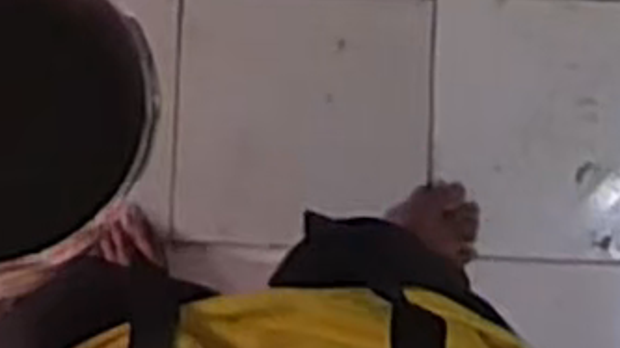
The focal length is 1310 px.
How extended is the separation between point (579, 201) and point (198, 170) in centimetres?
46.4

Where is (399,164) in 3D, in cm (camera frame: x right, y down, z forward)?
(10.7, -1.1, 158.6)

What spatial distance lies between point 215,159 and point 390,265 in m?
0.654

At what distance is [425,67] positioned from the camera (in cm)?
159.2

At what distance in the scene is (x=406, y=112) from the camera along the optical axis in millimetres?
1593

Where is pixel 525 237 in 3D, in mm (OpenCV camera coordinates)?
(260, 76, 1614)

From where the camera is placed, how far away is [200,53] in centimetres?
155.8

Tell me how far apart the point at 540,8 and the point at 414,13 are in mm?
156

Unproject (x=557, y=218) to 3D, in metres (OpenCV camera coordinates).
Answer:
(0.298, 0.053, 1.617)

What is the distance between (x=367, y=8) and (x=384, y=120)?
136mm

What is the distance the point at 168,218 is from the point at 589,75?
0.539 meters

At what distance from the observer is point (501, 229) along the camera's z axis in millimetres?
1608

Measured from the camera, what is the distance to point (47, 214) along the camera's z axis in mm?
871

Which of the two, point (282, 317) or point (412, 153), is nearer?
point (282, 317)

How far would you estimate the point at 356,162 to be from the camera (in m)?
1.581

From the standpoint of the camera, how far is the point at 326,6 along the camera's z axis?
1566mm

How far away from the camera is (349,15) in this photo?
1.570 metres

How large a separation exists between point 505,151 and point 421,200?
118mm

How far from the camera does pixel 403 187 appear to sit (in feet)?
5.193

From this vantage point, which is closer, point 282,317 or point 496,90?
point 282,317
